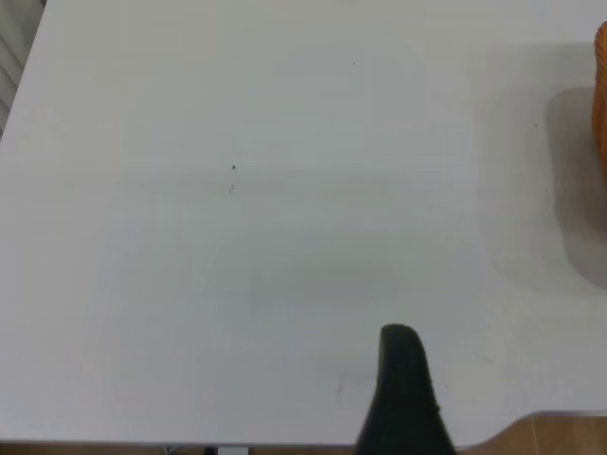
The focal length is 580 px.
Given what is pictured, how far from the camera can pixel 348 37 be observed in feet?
1.90

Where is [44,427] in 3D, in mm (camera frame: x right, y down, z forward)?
(-188, 137, 415)

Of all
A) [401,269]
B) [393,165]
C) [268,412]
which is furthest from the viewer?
[393,165]

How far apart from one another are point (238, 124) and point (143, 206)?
0.11 meters

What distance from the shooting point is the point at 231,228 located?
19.00 inches

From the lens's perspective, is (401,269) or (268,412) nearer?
(268,412)

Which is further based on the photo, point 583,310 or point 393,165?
point 393,165

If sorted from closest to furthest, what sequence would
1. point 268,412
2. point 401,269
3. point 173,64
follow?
1. point 268,412
2. point 401,269
3. point 173,64

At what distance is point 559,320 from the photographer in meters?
0.44

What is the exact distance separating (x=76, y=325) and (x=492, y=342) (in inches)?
12.40

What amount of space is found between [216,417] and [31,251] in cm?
20.8

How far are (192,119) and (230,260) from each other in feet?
0.49

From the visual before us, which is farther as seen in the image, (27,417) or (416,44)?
(416,44)

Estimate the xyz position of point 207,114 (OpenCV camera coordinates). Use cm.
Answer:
(-9.5, -11.1, 53.8)

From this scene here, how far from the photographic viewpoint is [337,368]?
428mm

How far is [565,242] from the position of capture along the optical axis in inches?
18.58

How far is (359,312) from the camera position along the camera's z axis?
447mm

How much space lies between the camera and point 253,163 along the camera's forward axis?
0.51 meters

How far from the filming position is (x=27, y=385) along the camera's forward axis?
42.8cm

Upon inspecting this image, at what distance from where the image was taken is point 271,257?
1.542ft

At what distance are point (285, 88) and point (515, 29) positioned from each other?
0.24 metres

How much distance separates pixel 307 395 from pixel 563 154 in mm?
305

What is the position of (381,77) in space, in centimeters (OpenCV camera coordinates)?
(6.8, -15.0, 55.6)
